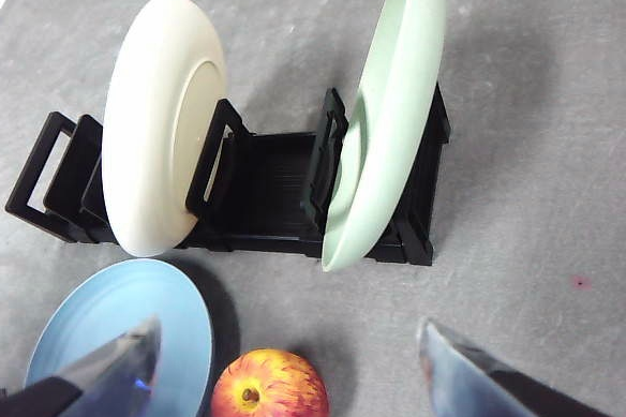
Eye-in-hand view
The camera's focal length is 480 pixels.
Out of the blue plate @ x=178, y=342 and the cream-white plate @ x=161, y=122, the one positioned closer to the gripper's fingertips is the cream-white plate.
Considering the pale green plate @ x=389, y=112 and the plate rack @ x=262, y=187, the object closer to the gripper's fingertips is the pale green plate.
With respect to the apple, the fingertips show up on the right side of the frame.
The apple is the target; the vertical direction the cream-white plate @ x=161, y=122 needs to travel in the image is down.
Pushing the apple to the plate rack @ x=262, y=187 moves it, in depth from the camera, farther
